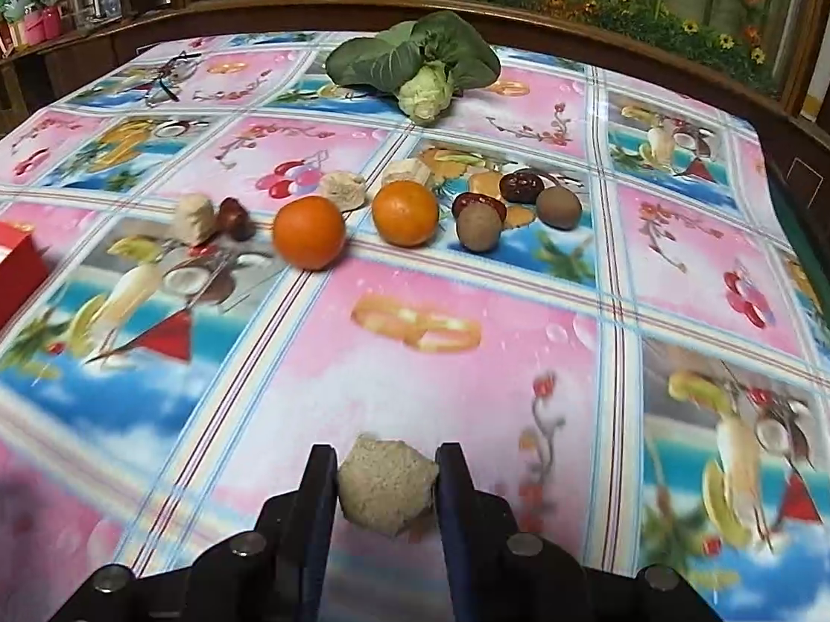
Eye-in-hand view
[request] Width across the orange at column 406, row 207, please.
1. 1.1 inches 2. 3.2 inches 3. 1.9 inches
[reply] 1
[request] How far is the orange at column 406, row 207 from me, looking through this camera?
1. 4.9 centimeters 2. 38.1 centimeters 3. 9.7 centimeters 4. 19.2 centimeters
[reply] 4
